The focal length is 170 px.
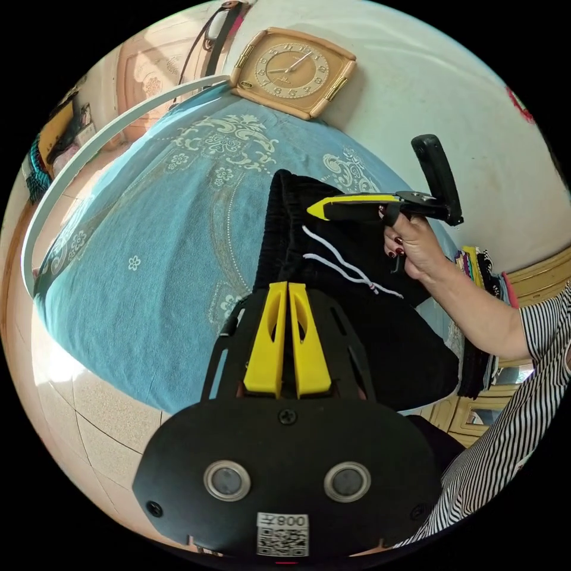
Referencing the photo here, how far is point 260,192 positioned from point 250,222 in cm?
10.4

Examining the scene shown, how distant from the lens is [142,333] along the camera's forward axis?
232 mm

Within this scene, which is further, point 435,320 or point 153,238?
point 435,320

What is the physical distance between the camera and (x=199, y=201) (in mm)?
324

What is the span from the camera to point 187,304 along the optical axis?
0.278 m

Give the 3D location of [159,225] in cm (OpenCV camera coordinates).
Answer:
(-27.6, -14.0, 27.9)

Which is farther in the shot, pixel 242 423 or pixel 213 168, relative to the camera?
pixel 213 168

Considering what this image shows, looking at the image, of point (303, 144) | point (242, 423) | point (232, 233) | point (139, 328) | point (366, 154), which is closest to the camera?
point (242, 423)

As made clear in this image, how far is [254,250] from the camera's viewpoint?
1.161 feet

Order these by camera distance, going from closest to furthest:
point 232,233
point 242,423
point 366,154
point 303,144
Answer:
point 242,423
point 232,233
point 303,144
point 366,154

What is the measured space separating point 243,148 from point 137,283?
485 millimetres

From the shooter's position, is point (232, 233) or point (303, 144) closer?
point (232, 233)

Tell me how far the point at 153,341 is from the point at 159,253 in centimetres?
17.1

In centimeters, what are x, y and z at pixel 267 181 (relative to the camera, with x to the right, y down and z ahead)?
(-5.6, -30.7, 40.9)

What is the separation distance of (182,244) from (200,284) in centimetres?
9.4

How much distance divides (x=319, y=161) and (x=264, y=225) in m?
0.413

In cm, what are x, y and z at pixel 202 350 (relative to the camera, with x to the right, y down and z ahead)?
(-15.6, 11.0, 27.2)

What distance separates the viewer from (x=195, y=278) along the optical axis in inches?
11.57

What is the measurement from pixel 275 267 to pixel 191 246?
0.590ft

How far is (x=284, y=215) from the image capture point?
36.8 cm

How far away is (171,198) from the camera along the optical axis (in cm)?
29.8

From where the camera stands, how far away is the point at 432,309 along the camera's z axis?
1.991 feet

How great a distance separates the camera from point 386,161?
0.760 m
